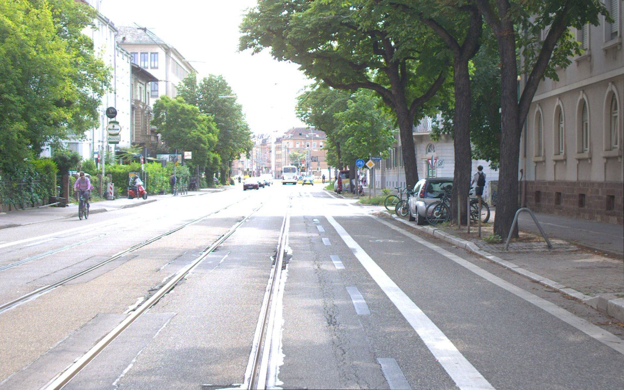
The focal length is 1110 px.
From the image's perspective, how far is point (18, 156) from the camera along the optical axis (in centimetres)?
4303

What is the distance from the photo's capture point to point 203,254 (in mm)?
20849

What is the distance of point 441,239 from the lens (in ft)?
86.8

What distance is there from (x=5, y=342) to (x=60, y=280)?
5737mm

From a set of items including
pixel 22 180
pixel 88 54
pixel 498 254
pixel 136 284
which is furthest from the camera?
pixel 88 54

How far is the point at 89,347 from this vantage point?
9.88m

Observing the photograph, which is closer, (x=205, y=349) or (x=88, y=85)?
(x=205, y=349)

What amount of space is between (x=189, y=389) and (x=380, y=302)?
18.4 ft

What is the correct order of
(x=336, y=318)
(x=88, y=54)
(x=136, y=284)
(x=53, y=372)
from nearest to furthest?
(x=53, y=372) < (x=336, y=318) < (x=136, y=284) < (x=88, y=54)

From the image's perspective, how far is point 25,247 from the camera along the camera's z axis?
75.1 feet

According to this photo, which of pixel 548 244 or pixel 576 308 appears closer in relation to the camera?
pixel 576 308

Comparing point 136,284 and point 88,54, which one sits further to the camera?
point 88,54

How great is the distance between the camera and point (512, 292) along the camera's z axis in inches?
585

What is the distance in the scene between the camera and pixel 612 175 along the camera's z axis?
1241 inches

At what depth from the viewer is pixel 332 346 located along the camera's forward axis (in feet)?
33.3

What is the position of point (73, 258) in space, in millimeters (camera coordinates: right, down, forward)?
(-4232, 1196, 19961)

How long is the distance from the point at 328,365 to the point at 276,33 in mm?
36323

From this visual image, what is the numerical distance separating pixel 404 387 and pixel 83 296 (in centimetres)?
674

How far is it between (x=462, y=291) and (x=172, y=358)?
256 inches

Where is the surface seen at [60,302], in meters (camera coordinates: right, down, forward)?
(-2.94, 1.31, 13.12)

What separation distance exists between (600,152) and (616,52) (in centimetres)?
314

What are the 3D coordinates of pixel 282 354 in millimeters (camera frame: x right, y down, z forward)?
(-234, 1390, 9542)

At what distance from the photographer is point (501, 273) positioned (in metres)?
18.0
